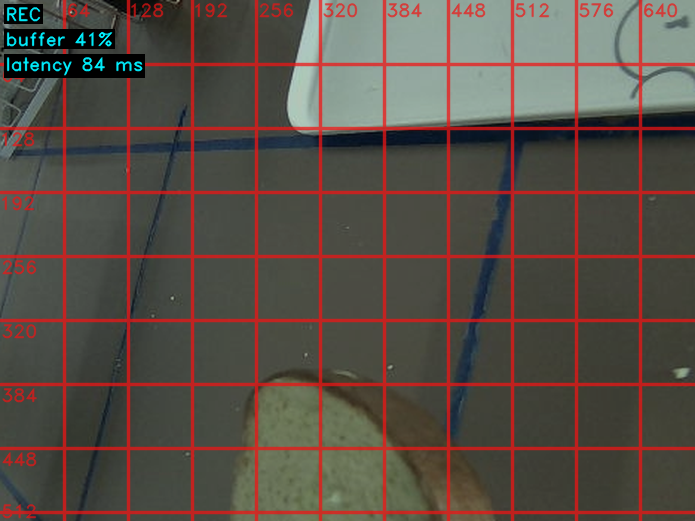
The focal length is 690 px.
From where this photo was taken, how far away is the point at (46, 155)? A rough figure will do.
around 97cm
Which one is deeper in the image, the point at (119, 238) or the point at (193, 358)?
the point at (119, 238)
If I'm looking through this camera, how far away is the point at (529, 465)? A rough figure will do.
around 31cm
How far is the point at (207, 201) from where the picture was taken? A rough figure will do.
around 59cm
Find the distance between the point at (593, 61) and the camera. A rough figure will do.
around 33cm
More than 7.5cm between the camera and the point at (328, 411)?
yes
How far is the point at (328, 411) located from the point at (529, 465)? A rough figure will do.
around 16cm
